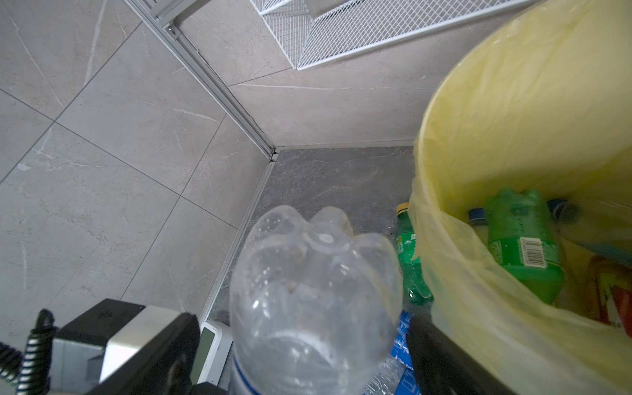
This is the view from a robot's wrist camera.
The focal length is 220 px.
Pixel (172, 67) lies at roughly 53.7 centimetres from the camera.
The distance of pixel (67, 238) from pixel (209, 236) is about 29.2 centimetres.
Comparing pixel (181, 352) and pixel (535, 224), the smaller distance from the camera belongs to pixel (181, 352).
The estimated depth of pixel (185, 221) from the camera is 59.2 centimetres.
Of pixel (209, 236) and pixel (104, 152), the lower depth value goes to pixel (104, 152).
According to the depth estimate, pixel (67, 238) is 41.4 centimetres from the camera.
